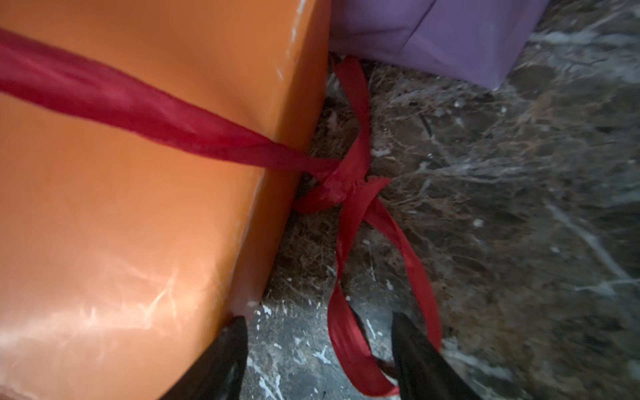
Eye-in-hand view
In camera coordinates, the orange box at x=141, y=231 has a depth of 3 inches.
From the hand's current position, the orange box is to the left.
